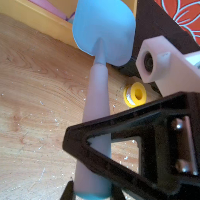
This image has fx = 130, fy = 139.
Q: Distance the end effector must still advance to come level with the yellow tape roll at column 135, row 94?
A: 264 millimetres
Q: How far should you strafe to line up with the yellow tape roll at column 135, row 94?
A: Right by 115 millimetres
